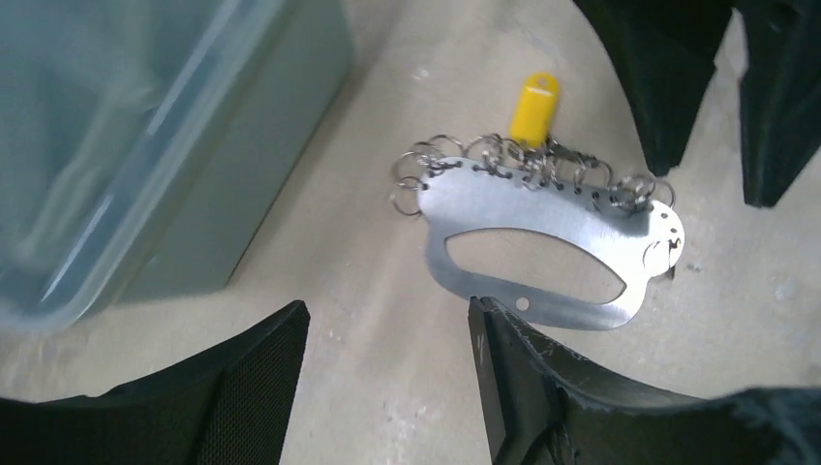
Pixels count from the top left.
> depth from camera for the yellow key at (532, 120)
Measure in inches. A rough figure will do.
10 inches.
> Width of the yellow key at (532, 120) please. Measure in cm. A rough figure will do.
2 centimetres.
